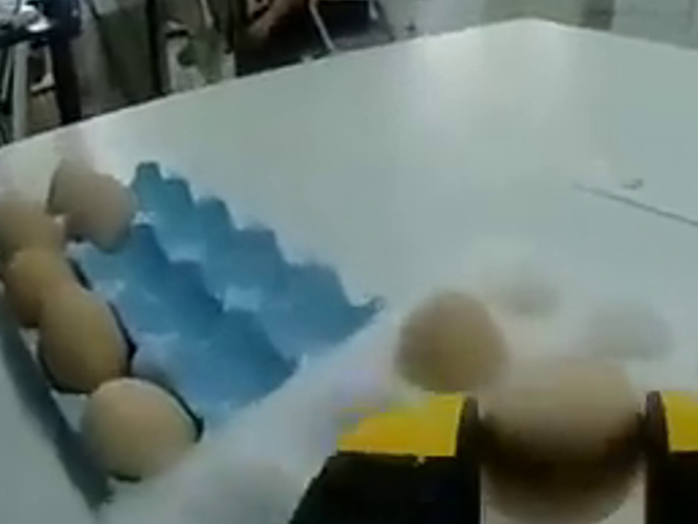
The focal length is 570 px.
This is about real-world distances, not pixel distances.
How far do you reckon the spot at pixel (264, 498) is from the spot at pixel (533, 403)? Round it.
about 10 cm
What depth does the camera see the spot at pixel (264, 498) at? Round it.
about 17 cm
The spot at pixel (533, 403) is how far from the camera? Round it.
about 11 cm
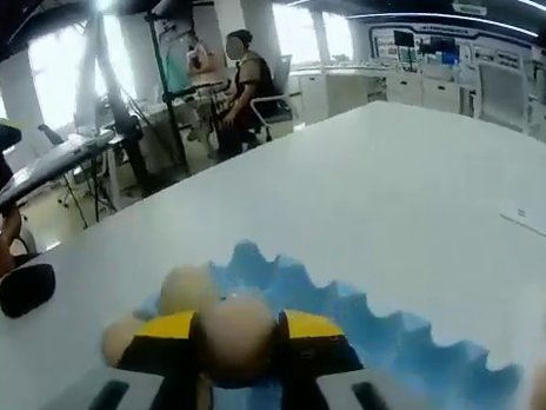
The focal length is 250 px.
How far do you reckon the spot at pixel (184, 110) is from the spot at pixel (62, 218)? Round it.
about 176 cm
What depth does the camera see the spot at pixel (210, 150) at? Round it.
about 206 cm
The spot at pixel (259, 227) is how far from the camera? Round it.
about 27 cm
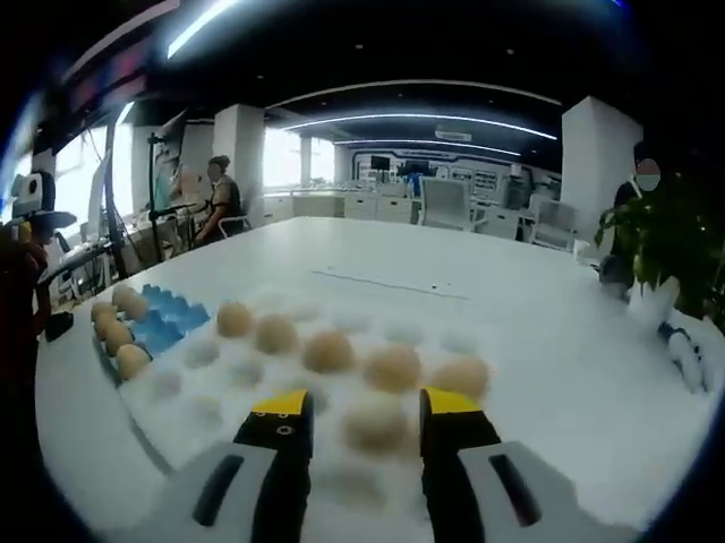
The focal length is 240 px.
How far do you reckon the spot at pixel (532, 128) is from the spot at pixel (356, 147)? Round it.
about 466 cm
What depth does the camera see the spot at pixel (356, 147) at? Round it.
about 600 cm
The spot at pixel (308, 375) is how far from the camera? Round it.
about 16 cm
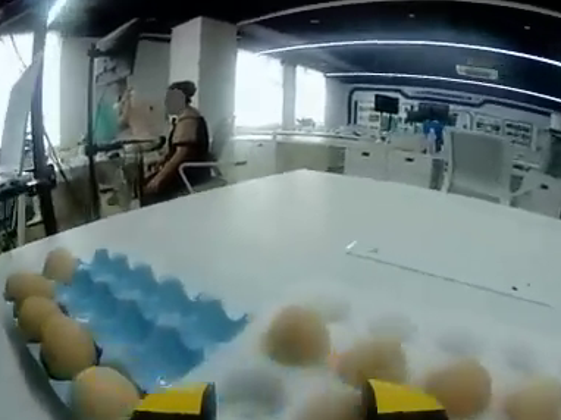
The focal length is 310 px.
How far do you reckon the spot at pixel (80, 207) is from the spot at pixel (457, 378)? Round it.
about 214 cm
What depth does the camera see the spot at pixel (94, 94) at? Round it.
about 151 cm
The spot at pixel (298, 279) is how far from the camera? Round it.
about 33 cm
